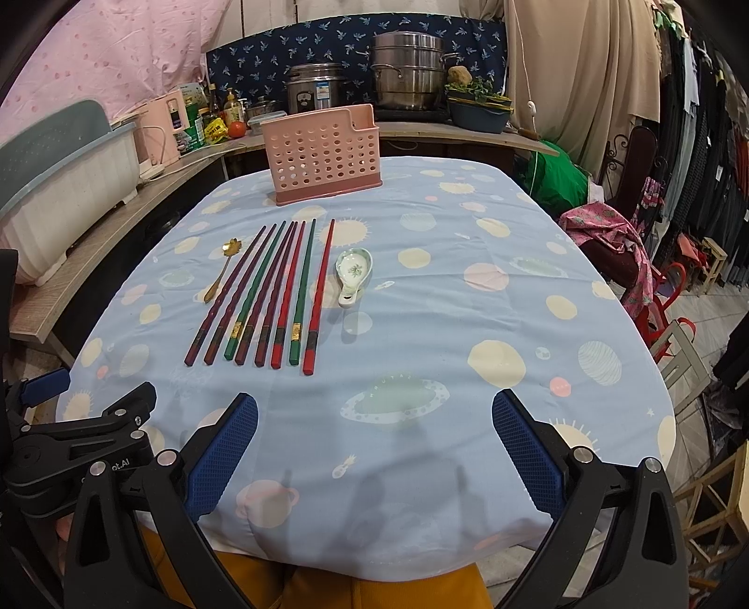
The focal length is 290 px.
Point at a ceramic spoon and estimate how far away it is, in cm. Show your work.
Position in the image: (355, 263)
Edge pixels: (339, 279), (370, 276)
Span in pixels = √((370 - 339)² + (279 - 276)²) = 31 px
True span ≈ 3.1 cm
Distance from the camera = focal length × true span / span in pixels = 290 × 3.1 / 31 = 29.0 cm
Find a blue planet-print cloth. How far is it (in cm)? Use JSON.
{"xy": [375, 468], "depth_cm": 16.2}
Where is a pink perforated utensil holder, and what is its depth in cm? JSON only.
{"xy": [321, 153], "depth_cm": 39.6}
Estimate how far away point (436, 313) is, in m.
0.25
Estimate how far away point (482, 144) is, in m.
0.80
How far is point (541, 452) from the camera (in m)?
0.07
